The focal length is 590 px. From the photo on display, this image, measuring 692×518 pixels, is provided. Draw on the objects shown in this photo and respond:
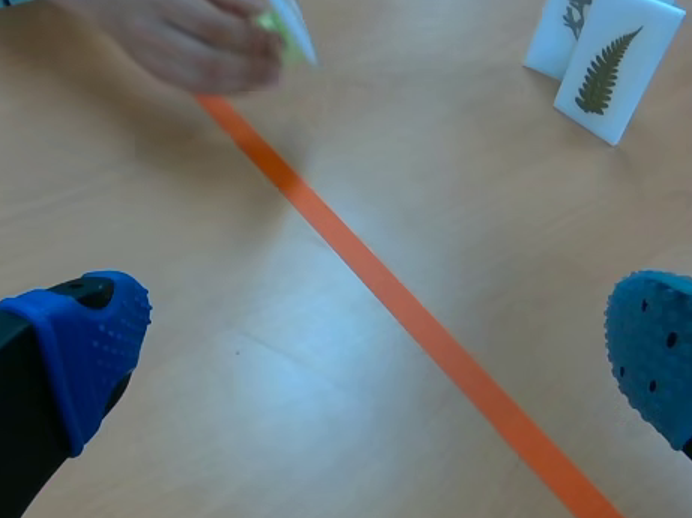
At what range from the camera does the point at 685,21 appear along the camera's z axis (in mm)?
597

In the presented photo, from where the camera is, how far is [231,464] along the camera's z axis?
293mm

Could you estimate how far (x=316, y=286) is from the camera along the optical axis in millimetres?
364

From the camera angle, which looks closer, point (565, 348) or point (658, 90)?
point (565, 348)

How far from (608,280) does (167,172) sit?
0.308 metres

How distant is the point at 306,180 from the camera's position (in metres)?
0.419

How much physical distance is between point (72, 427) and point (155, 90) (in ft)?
1.403

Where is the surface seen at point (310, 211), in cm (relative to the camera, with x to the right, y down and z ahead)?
(-2.4, -3.2, 40.1)

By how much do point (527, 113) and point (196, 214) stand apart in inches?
11.04

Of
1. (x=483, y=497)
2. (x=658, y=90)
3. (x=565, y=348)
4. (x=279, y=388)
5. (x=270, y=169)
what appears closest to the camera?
(x=483, y=497)

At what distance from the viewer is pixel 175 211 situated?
39.3 centimetres

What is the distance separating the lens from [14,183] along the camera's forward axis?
39.9 cm

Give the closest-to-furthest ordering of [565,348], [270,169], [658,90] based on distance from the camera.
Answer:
[565,348] → [270,169] → [658,90]

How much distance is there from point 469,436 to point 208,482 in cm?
13.6

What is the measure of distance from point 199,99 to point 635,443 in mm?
385

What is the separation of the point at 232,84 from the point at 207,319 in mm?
157

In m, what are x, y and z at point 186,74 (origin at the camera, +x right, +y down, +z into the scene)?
(-0.103, -0.119, 0.378)

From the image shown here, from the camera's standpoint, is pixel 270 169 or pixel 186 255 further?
pixel 270 169

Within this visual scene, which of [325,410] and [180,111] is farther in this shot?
[180,111]

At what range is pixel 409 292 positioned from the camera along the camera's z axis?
14.40 inches

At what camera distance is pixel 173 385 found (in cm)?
31.7

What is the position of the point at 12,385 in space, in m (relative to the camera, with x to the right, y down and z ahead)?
(-0.045, 0.017, 0.077)

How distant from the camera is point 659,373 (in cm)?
9.4
